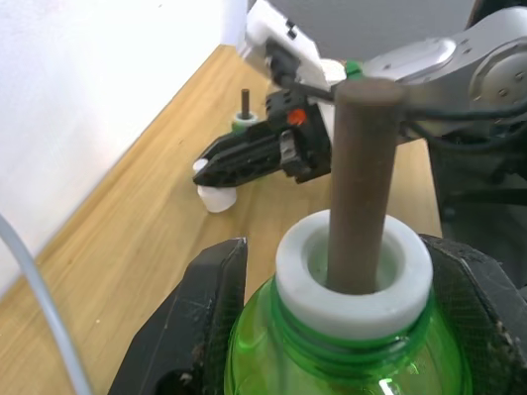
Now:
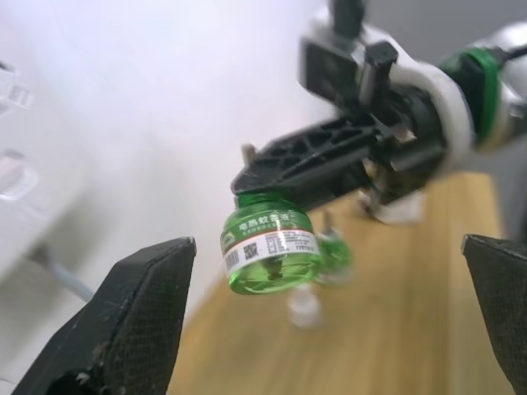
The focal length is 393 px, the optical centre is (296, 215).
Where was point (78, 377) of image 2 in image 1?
on the gripper
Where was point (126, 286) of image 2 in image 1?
on the gripper
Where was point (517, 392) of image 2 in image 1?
on the gripper
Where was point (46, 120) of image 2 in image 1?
out of view
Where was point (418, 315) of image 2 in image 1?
hidden
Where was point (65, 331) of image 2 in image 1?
on the gripper
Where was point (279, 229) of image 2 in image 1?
moved
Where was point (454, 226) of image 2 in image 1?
hidden
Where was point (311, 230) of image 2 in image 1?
moved
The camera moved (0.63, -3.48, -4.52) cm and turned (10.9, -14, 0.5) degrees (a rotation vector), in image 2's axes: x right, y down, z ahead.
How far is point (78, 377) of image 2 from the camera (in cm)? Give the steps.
In image 1: it moves with the camera, so can't triangulate
Estimated depth ≈ 5.5 cm
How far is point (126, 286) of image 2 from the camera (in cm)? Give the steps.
In image 1: it moves with the camera, so can't triangulate
Estimated depth ≈ 7.0 cm
